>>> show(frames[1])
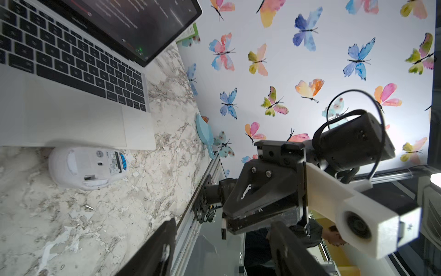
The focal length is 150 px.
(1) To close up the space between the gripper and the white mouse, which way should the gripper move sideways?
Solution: Left.
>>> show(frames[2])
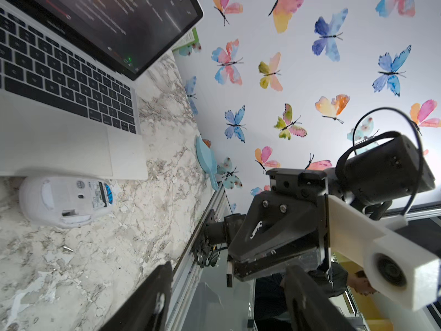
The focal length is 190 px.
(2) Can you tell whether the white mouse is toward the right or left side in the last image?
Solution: Left.
